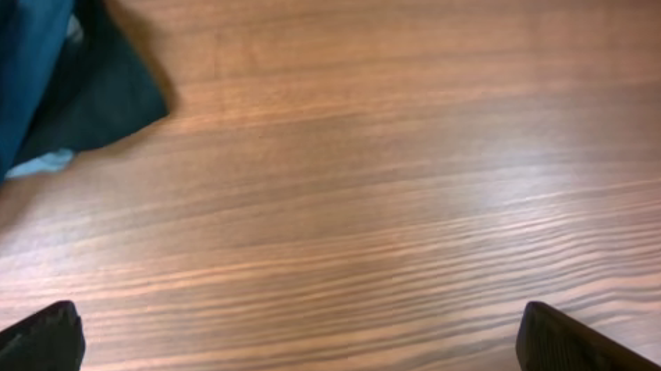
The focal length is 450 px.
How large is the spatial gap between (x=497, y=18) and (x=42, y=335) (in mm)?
562

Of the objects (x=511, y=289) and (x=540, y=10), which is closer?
(x=511, y=289)

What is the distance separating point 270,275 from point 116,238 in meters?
0.149

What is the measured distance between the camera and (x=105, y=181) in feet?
1.358

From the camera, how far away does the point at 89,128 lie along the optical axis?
0.373 m

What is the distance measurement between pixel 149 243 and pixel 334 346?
0.203 m

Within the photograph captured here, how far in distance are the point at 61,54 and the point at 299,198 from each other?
0.808ft

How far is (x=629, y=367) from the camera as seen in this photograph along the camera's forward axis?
7.0cm

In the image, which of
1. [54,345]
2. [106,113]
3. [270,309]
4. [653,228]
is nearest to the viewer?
[54,345]

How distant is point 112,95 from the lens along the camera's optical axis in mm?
383

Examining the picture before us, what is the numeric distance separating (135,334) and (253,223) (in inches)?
5.78

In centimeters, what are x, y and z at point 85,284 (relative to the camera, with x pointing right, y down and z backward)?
(-22.3, 9.0, -40.1)

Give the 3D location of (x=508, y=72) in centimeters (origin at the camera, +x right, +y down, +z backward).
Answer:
(20.5, -13.1, -52.6)

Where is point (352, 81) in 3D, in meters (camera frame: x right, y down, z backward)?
(0.023, -0.112, -0.481)

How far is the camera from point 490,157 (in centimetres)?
50.8

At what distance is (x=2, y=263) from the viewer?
38.7 cm

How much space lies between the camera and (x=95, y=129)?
1.232 feet

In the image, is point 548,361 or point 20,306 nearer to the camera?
point 548,361

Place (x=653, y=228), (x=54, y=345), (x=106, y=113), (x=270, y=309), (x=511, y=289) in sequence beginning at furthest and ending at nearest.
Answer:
(x=653, y=228)
(x=511, y=289)
(x=270, y=309)
(x=106, y=113)
(x=54, y=345)

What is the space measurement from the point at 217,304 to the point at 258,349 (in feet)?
0.186

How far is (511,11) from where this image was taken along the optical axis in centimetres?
53.7

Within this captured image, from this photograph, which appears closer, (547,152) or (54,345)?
(54,345)

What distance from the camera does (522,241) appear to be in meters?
0.506
